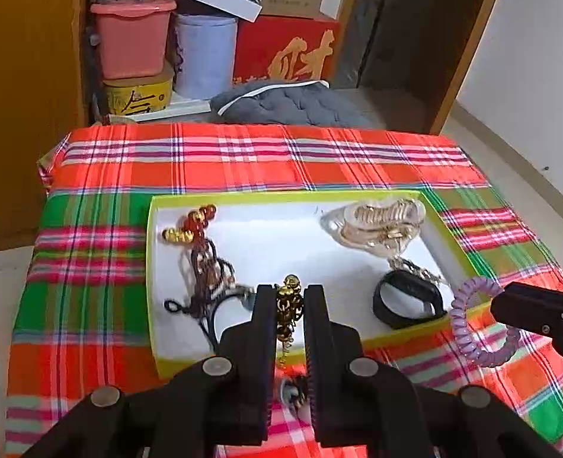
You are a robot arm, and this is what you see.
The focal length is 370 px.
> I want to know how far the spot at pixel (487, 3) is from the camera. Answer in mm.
From the viewpoint of this photo, the spot at pixel (487, 3) is 893 millimeters away.
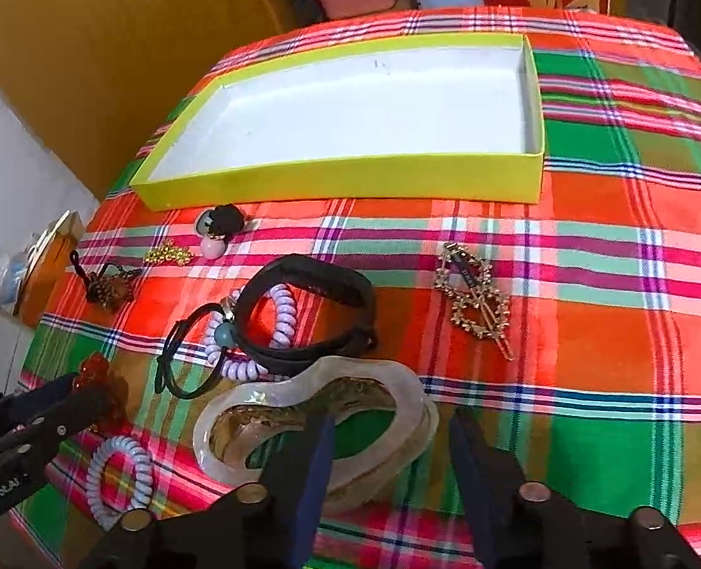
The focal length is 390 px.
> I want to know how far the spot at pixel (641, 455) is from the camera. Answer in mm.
From the viewpoint of this photo, the spot at pixel (641, 455) is 107 millimeters away.
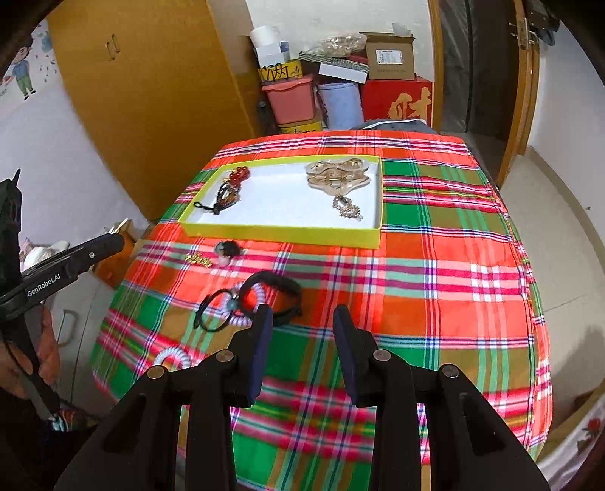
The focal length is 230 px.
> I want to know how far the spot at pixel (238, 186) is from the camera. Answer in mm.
From the viewpoint of this photo, the spot at pixel (238, 186) is 372 millimeters away.
